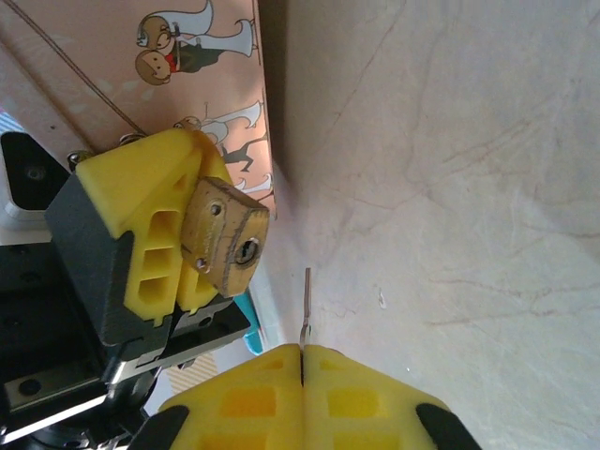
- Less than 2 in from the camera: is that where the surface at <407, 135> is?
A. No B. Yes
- A
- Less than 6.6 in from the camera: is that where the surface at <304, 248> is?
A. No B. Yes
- A
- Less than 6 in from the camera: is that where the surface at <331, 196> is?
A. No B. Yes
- A
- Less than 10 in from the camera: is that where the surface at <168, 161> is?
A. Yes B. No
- A
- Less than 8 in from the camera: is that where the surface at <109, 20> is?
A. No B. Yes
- B
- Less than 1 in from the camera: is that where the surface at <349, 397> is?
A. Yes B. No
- B
